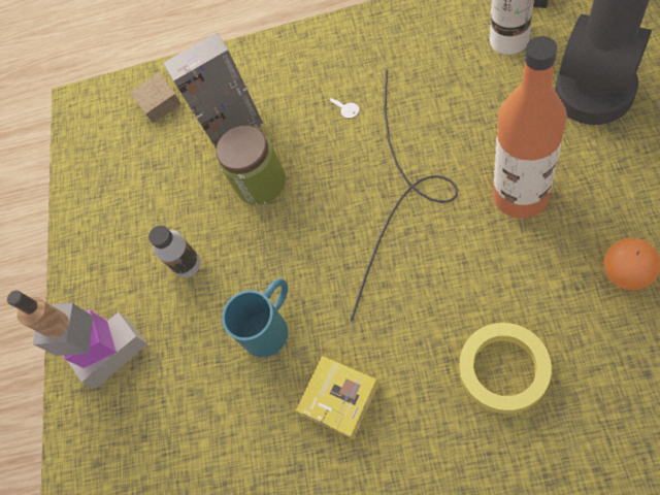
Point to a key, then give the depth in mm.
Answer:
(348,109), 1042 mm

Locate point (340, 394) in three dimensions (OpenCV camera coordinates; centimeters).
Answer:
(1.4, 18.5, 83.1)

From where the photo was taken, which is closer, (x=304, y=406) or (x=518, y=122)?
(x=518, y=122)

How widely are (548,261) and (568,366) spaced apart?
0.143m

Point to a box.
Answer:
(337, 397)

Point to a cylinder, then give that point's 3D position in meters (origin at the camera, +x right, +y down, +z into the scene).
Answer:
[22,302], at (-0.348, 0.062, 0.748)

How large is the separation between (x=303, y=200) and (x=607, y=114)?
44.9 cm

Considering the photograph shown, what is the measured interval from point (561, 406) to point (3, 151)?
1870 mm

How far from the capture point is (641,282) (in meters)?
0.803

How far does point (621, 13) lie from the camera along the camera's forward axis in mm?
808

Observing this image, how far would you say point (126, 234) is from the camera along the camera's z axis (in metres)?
1.027

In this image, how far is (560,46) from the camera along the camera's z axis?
101.9 centimetres

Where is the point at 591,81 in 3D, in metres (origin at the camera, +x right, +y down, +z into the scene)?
(0.354, -0.224, 0.894)

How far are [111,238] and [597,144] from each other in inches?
29.03

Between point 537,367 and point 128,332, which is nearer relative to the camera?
point 537,367

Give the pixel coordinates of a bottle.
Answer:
(529, 135)

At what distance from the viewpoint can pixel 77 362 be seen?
0.879m

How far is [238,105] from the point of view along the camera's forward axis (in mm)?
1002

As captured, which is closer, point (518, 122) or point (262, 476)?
point (518, 122)

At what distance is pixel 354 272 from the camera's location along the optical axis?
927 mm

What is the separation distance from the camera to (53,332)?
0.799 meters
